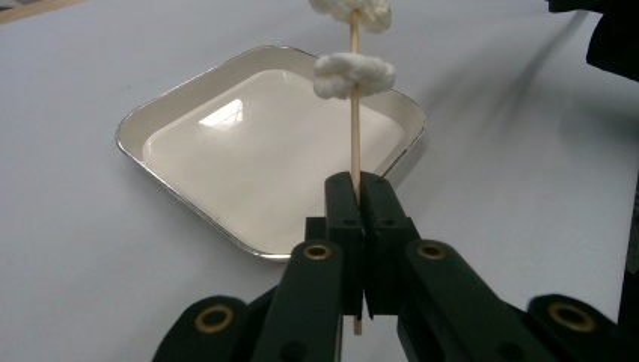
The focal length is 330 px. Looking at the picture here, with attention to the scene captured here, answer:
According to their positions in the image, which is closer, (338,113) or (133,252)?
(133,252)

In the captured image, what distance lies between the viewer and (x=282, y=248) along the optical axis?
6.46 inches

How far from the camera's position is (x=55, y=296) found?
0.145m

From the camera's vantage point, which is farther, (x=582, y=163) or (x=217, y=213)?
(x=582, y=163)

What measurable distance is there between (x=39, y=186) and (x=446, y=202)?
0.234m

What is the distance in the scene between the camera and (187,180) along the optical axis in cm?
19.0

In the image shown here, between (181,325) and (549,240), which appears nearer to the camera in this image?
(181,325)

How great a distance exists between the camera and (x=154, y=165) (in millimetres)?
197

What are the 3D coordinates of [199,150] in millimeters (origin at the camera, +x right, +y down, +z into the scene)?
(-76, -20, 207)

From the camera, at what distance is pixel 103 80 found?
0.255m

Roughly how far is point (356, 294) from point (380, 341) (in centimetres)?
7.4

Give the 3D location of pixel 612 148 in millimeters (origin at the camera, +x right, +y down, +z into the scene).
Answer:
(204, -23, 226)

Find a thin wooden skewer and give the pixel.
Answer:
(354,144)

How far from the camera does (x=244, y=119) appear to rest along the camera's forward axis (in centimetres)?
22.7

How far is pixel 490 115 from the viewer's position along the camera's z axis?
24.5cm

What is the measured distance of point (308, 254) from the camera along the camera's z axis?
0.071m

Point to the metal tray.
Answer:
[190,201]

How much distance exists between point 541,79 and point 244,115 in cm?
25.5

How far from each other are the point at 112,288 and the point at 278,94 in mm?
165
